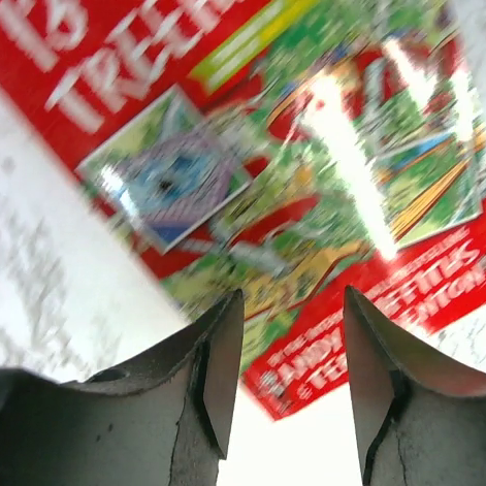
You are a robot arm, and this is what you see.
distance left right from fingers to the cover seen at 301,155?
0.3 centimeters to the right.
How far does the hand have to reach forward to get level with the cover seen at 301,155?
Approx. 3.1 centimeters.
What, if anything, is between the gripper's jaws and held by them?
The jaws are open and don't appear to be holding anything.
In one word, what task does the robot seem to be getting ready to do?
Grasping
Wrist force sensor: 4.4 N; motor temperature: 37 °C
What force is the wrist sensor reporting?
The wrist force sensor is reporting 4.4 N.
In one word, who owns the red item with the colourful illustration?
Unknown
